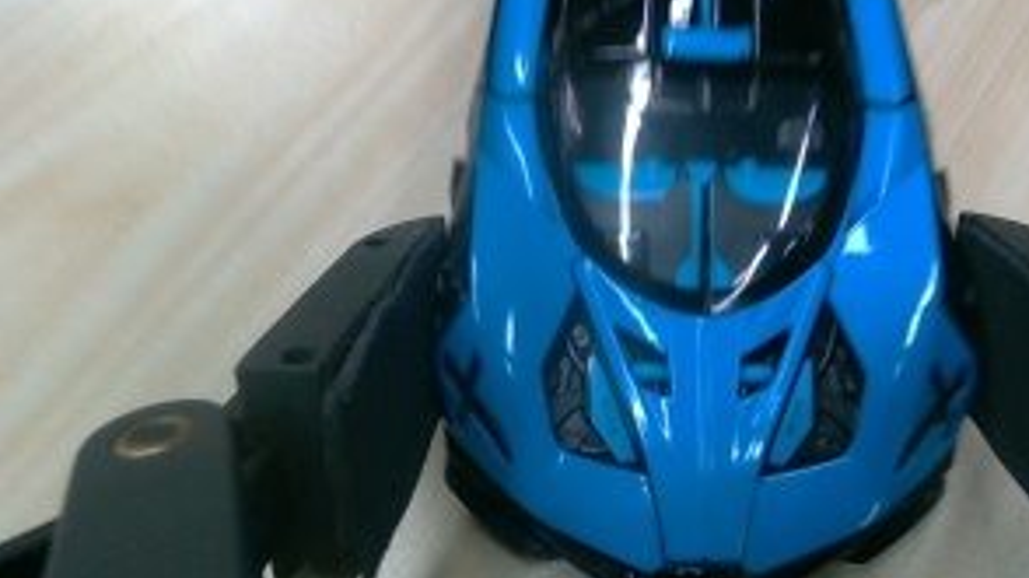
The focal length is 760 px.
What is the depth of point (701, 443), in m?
0.09
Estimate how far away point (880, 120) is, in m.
0.11
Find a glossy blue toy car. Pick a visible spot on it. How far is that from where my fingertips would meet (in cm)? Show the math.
Where the fingertips would meet: at (691, 267), depth: about 11.4 cm
Glossy blue toy car: at (705, 355), depth: about 9.2 cm
Forward = object depth - fingertip depth = 9.2 - 11.4 = -2.2 cm
Right of the fingertips: about 0.0 cm
Down from the fingertips: about 0.9 cm
Distance = sqrt(forward^2 + right^2 + down^2) = sqrt((-2.2)^2 + 0.0^2 + 0.9^2) = 2.4 cm
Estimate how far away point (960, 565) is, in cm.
10.2
